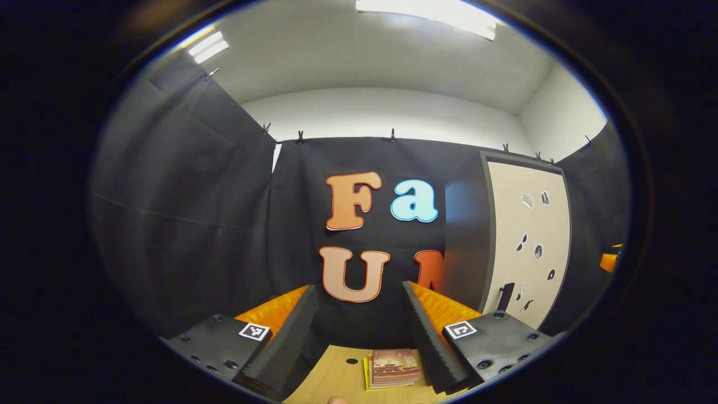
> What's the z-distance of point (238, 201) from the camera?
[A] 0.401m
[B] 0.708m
B
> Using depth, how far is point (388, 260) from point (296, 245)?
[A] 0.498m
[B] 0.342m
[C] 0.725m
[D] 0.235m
A
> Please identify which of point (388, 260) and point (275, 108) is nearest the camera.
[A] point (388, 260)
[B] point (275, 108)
A
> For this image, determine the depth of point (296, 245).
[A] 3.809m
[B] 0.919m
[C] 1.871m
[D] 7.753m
B
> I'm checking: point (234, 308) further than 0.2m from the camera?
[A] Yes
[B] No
A
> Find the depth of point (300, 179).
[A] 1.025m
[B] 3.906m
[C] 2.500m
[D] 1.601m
A
